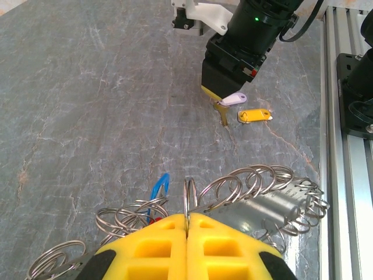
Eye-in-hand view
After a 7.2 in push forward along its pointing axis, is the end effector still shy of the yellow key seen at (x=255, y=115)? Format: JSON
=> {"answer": true}
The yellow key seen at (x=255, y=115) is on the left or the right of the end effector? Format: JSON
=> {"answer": "right"}
